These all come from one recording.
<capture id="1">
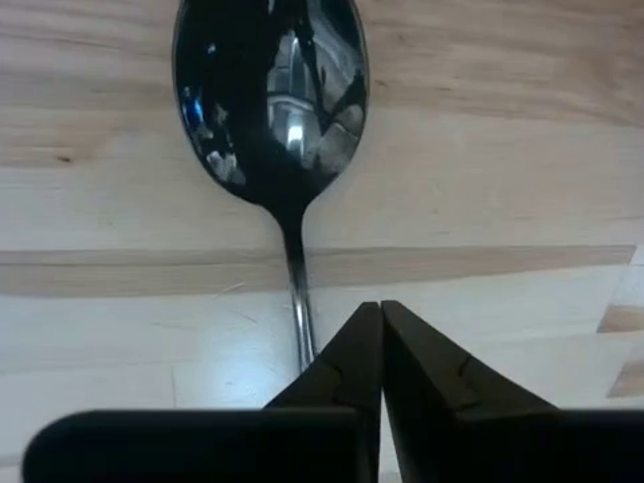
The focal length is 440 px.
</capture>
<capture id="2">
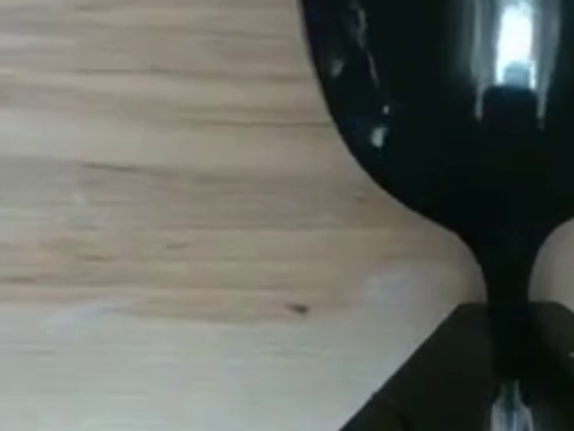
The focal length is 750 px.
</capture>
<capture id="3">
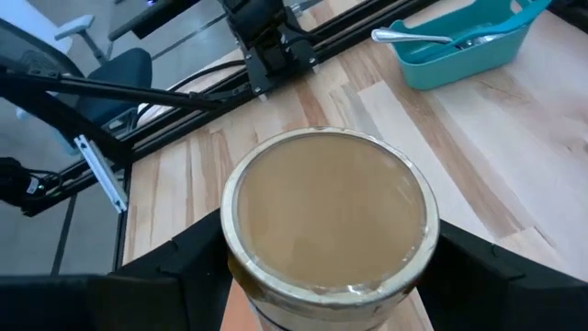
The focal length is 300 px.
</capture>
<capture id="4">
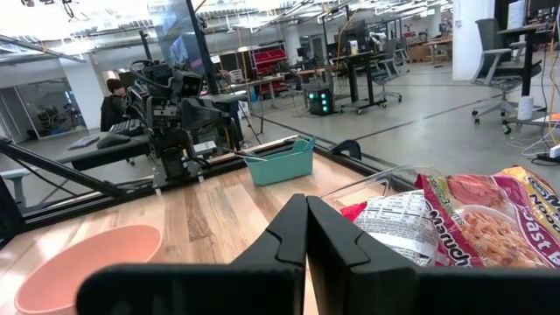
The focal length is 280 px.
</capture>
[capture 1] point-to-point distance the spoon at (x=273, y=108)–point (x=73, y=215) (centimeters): 6
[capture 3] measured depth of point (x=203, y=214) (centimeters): 46
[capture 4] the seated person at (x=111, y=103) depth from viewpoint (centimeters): 346
